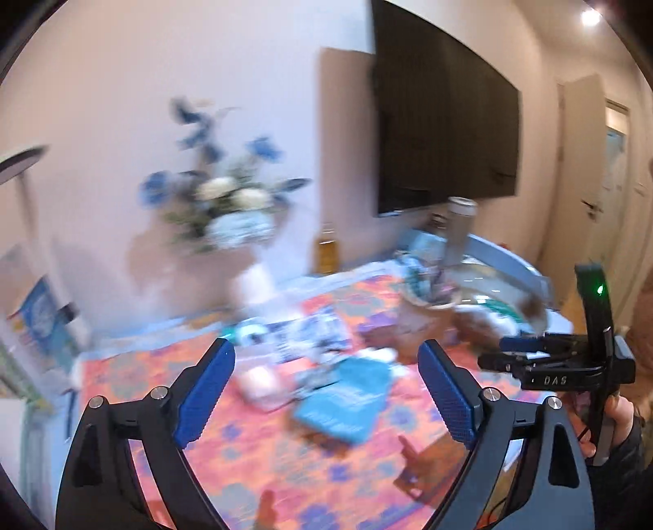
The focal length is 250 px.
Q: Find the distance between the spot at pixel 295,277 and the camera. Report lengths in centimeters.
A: 62.7 centimeters.
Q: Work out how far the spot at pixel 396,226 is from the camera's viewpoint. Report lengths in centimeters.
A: 72.9 centimeters.
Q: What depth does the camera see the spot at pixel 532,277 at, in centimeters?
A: 49.7 centimeters.
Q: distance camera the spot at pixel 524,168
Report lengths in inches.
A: 43.5 inches.
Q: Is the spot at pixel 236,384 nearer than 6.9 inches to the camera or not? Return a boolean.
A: False
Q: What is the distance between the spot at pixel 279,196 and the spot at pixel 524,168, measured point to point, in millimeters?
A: 1567 millimeters.
